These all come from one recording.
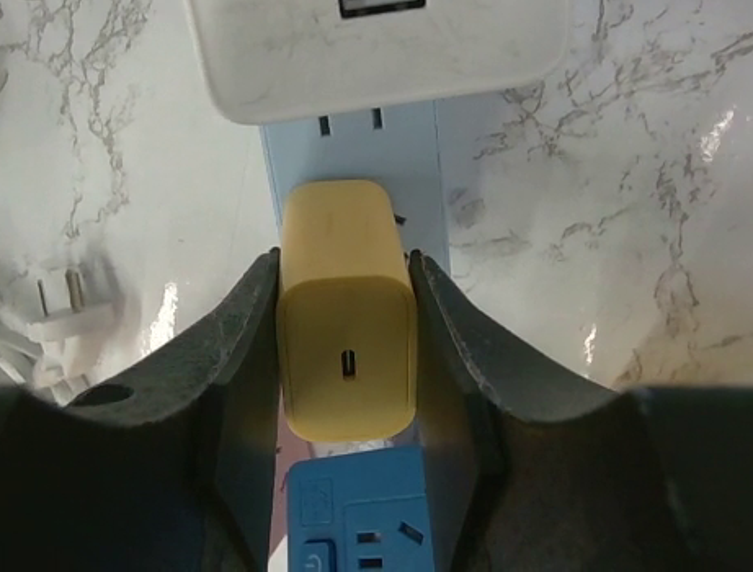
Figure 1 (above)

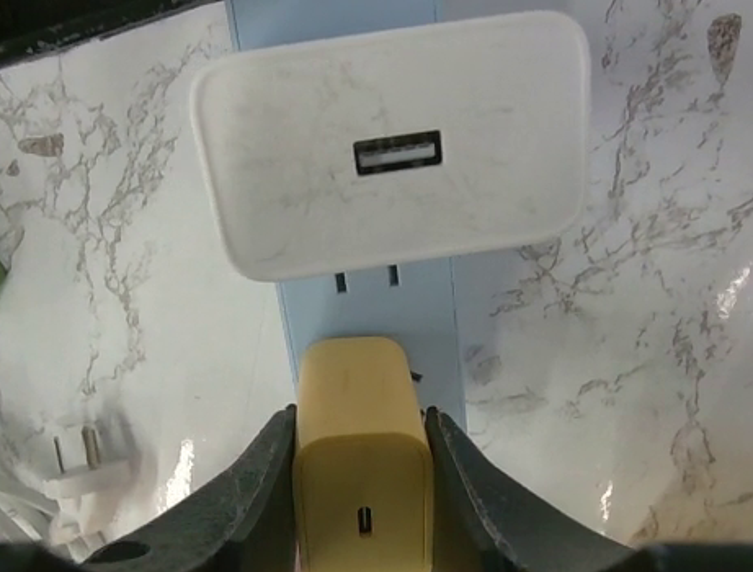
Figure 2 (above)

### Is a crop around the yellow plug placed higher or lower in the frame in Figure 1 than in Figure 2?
higher

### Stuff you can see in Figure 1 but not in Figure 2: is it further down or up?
down

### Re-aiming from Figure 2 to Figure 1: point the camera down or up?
down

